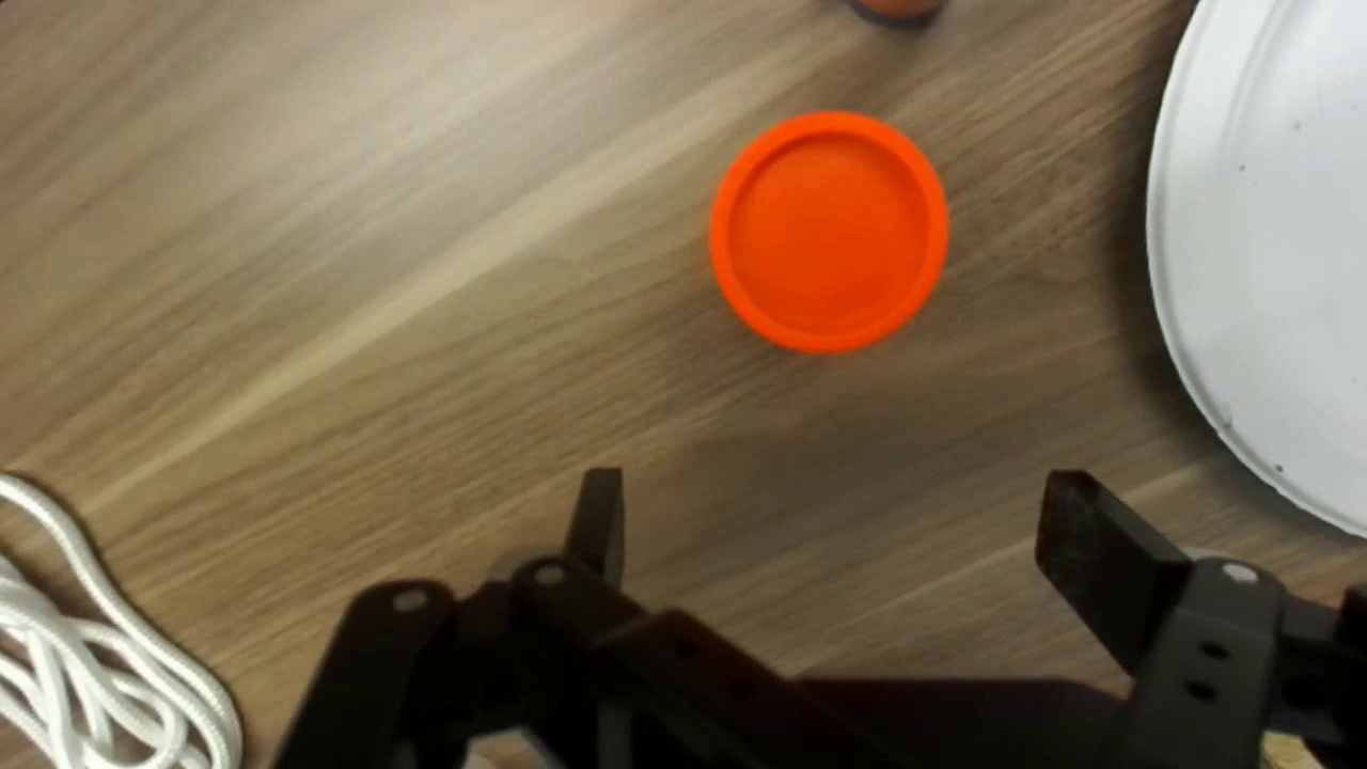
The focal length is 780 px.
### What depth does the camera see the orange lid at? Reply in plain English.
It's 0.170 m away.

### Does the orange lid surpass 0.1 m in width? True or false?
false

